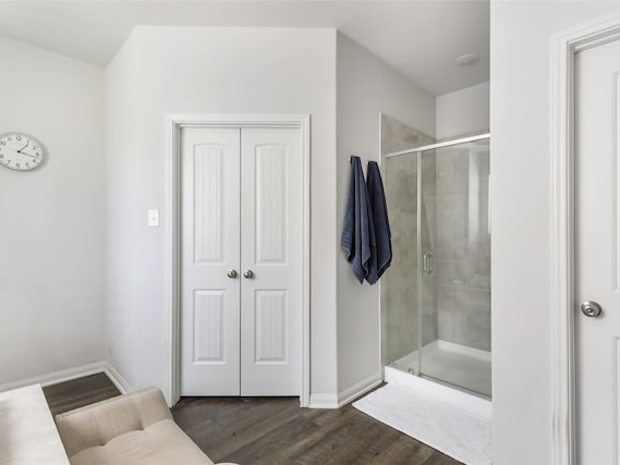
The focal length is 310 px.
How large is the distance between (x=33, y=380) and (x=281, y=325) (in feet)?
6.92

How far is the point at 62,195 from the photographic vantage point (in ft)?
8.82

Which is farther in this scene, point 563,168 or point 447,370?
point 447,370

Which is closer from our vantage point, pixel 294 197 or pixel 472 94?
pixel 294 197

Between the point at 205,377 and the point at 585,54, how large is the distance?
111 inches

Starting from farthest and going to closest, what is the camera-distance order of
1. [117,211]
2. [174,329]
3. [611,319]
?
1. [117,211]
2. [174,329]
3. [611,319]

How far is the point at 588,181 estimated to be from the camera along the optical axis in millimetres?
1299

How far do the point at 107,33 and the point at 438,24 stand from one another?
241 cm

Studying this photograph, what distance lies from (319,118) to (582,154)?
58.8 inches

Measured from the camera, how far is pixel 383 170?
2.61 metres

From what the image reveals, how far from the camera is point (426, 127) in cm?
321

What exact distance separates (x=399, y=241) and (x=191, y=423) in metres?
2.06

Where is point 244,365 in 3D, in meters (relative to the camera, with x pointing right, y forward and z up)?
(-0.48, 2.31, -0.97)

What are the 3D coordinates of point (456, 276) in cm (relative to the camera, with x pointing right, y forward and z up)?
(128, 274, -38)

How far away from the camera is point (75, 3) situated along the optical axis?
2027 mm

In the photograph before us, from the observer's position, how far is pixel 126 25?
2245 mm

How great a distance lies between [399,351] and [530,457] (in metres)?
1.39

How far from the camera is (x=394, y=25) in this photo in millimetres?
2213

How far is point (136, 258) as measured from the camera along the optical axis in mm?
2378

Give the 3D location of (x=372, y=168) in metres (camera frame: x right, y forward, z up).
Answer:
(0.49, 2.45, 0.50)

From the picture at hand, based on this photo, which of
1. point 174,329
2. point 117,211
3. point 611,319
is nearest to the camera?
point 611,319

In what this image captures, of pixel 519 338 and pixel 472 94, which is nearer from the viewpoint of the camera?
pixel 519 338

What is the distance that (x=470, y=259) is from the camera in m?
2.66
